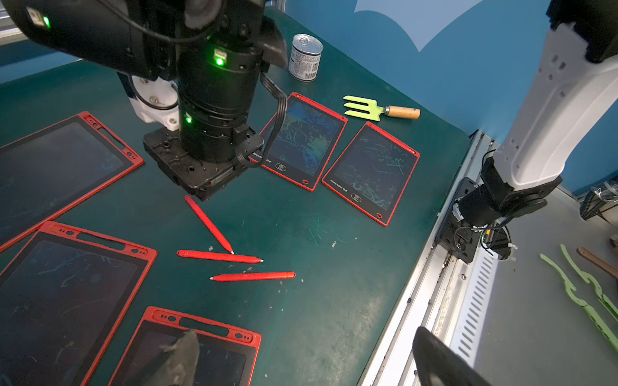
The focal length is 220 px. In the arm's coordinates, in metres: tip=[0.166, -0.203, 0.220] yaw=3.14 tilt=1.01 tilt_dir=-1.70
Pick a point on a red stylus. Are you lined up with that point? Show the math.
Red stylus: pixel (196, 208)
Where the gripper would land if lowered straight down: (271, 341)
Offset right in the picture: about -0.125 m
Offset up in the picture: about 0.163 m
Picture right, in the arm's axes = (cos(yaw), sin(yaw)) = (cos(3.14), sin(3.14)) = (-1.000, 0.002)
Picture up, in the arm's axes = (-sin(yaw), cos(yaw)) = (-0.002, -1.000)
Move = offset right * picture right + offset up * picture up = -0.125 * (-1.000, 0.002) + 0.163 * (-0.002, -1.000) = (0.125, -0.163) m
New position = tip + move = (0.166, -0.203) + (0.125, -0.163) = (0.291, -0.366) m
Length of the move = sqrt(0.125^2 + (-0.163)^2) = 0.205 m
Lined up (within 0.02 m)? 0.205 >= 0.02, so no
